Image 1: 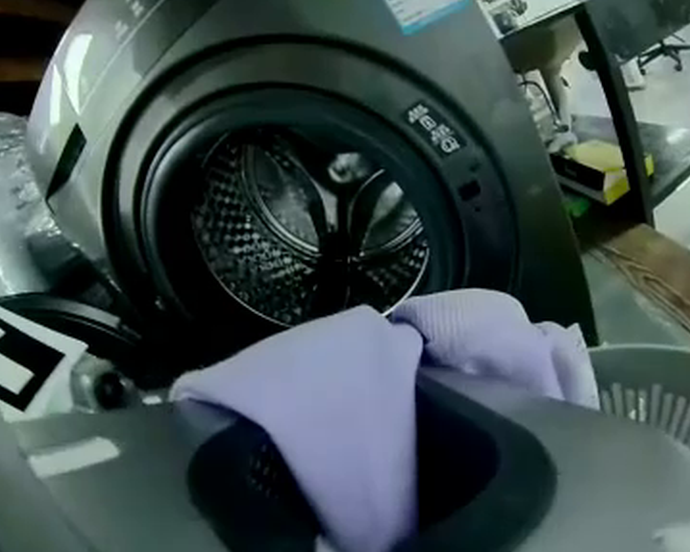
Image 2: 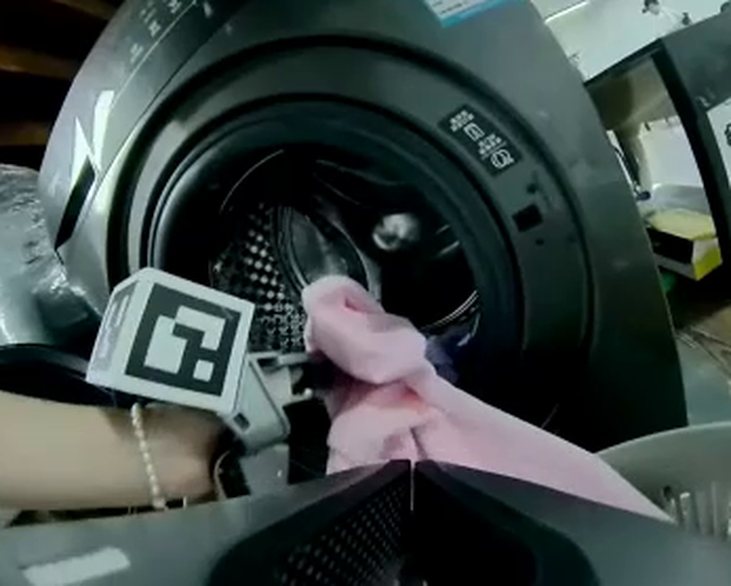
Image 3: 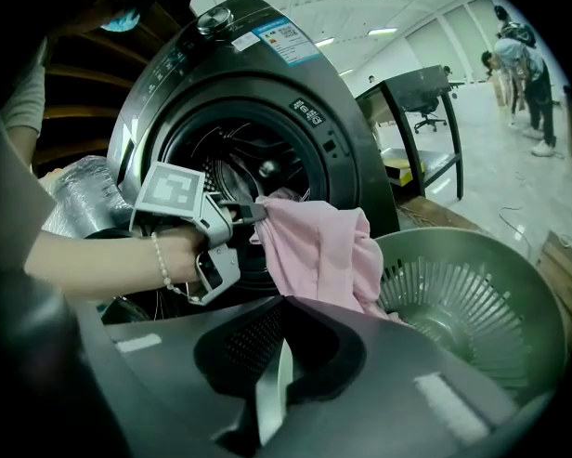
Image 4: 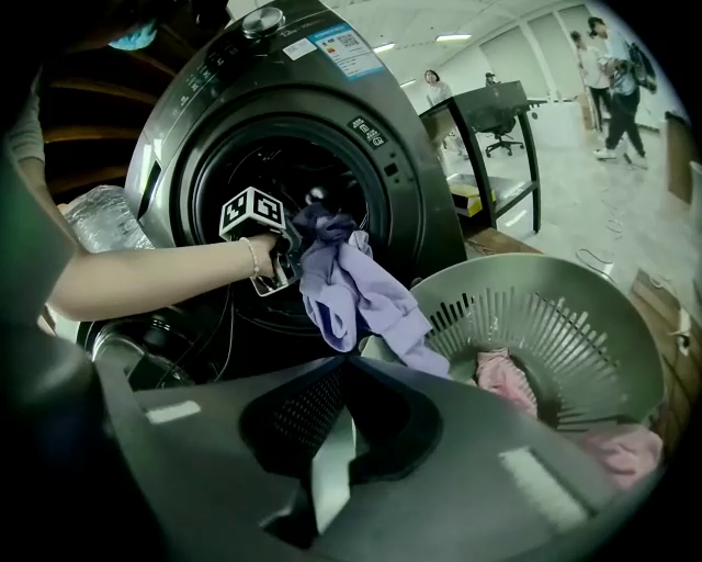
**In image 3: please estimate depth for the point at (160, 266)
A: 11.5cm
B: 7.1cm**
A

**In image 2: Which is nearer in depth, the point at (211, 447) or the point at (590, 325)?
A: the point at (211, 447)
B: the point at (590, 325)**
A

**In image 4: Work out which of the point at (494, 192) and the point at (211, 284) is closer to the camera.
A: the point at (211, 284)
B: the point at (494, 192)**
A

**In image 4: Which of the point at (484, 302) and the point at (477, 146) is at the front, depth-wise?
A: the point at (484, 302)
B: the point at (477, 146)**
A

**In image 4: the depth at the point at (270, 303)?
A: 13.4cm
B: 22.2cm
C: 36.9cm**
C

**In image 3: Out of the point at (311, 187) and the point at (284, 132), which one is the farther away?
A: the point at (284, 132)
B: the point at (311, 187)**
B

